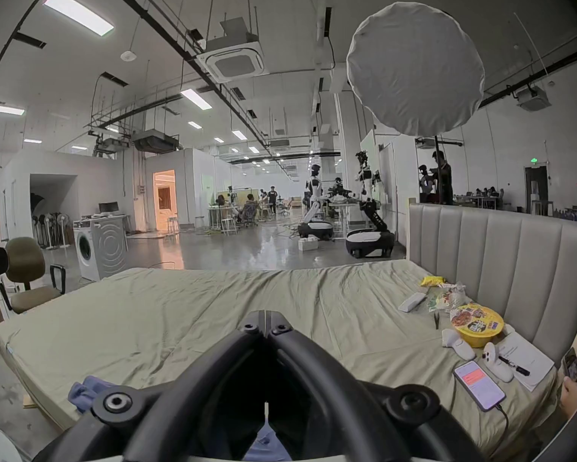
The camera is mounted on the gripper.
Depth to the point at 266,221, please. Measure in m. 7.28 m
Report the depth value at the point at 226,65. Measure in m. 2.79 m
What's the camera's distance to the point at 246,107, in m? 7.74 m
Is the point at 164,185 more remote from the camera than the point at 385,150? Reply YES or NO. YES
